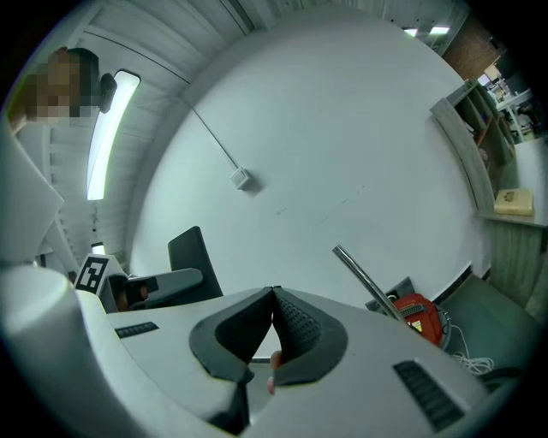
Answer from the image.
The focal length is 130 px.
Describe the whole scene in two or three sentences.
A wide fisheye view looks up at a plain white wall and a pale ceiling with bright light fixtures, with dark gripper jaws at the bottom. A person with a blurred face is at the upper left, and a black chair-like shape stands at the lower left. On the right are a shelf unit holding a yellowish item, a metal rod, a red object and a white cable.
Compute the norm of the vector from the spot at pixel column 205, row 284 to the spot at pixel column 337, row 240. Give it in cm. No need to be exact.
~57cm
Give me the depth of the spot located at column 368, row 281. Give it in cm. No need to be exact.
About 31cm.
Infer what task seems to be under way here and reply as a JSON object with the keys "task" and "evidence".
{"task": "unclear; possibly a gripper being moved or set up", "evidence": "dark gripper jaws are in view at the bottom, with no object clearly held between them"}
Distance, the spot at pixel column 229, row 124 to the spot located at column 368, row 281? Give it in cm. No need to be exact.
102cm
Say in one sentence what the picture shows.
The picture shows a fisheye view of an indoor room with a large white wall, seen from behind a dark two-jawed gripper.
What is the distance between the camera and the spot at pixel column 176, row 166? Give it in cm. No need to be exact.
87cm, roughly.
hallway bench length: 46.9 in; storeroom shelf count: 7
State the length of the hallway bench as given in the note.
46.9 in
